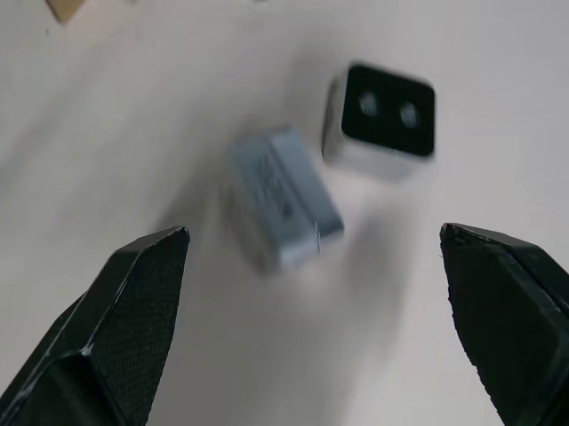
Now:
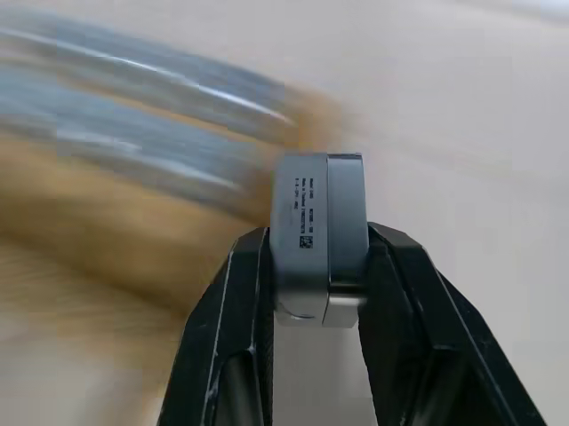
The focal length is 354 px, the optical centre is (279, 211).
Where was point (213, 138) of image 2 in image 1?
out of view
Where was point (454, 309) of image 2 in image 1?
on the gripper
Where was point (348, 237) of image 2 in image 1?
moved
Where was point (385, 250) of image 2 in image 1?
on the gripper
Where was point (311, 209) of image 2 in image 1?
moved
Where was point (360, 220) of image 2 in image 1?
moved
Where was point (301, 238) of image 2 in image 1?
moved
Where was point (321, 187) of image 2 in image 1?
moved
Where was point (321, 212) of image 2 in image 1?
moved
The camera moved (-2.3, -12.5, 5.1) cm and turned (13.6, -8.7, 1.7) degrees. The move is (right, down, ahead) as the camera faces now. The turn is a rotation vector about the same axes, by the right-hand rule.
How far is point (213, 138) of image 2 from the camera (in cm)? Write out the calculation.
Same point in image 1: out of view, so can't triangulate
Depth by eye ≈ 15.7 cm
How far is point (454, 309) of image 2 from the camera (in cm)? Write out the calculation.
Same point in image 1: it moves with the camera, so can't triangulate
Depth by eye ≈ 6.1 cm
